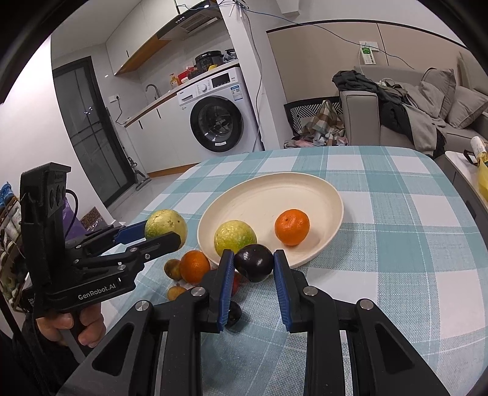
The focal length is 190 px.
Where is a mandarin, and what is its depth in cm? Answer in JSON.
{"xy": [292, 227], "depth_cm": 19.4}
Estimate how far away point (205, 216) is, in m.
0.274
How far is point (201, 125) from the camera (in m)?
1.391
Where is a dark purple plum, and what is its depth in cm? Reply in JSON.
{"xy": [254, 263], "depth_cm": 11.2}
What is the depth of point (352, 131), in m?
0.864
